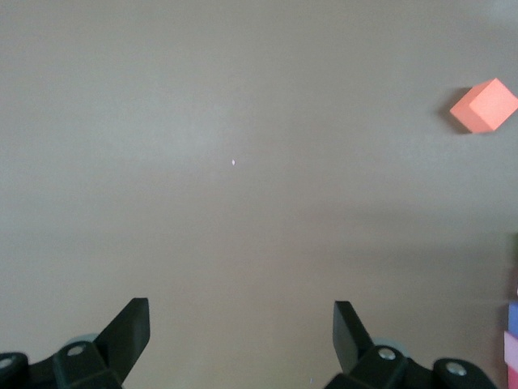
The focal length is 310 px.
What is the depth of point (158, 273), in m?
0.649
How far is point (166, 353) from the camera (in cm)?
66.9
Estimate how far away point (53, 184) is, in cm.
64.1
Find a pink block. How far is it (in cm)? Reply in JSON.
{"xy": [490, 103], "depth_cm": 51.6}
